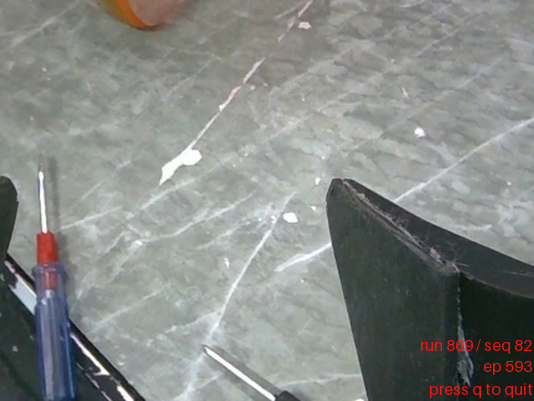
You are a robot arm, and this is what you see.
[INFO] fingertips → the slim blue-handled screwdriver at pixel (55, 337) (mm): 216
